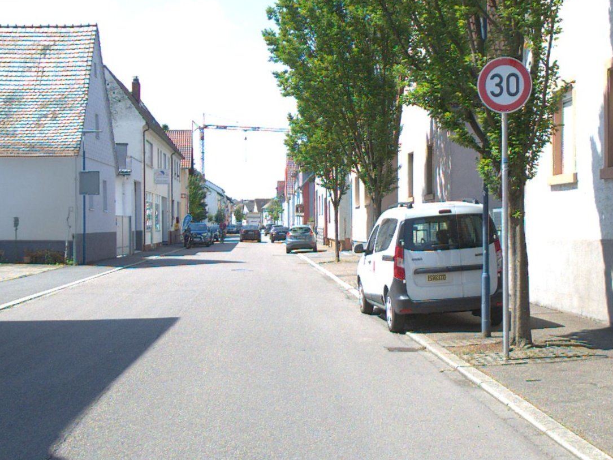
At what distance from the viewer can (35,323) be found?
14.8 meters

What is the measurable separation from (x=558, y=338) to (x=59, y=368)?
19.4 feet

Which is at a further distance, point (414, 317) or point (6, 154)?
point (6, 154)

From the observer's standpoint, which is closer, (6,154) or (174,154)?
(6,154)

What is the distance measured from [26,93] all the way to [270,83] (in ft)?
55.0

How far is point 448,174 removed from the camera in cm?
2337

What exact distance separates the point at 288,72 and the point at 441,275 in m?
12.5

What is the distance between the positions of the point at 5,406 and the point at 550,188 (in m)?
10.5

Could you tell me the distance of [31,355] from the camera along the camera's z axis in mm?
10993

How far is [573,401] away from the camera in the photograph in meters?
7.71

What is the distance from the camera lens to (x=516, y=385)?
8.49m

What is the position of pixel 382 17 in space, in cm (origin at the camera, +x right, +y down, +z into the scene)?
(101, -268, 1206)

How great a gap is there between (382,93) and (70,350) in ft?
41.0

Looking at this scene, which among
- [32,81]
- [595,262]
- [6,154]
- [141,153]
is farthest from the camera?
[141,153]

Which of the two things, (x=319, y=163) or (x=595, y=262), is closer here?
(x=595, y=262)

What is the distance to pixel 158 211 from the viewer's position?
61746mm

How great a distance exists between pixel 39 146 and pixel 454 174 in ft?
59.0

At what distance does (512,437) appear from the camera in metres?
6.73

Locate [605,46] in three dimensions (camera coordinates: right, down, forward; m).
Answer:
(4.32, -2.53, 13.12)

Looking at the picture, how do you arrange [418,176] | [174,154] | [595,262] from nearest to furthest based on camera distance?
[595,262] → [418,176] → [174,154]

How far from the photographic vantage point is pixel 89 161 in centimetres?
3655

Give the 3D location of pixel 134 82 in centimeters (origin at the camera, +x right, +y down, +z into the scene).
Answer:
(-1153, -937, 6117)

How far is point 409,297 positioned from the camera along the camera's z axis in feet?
42.5
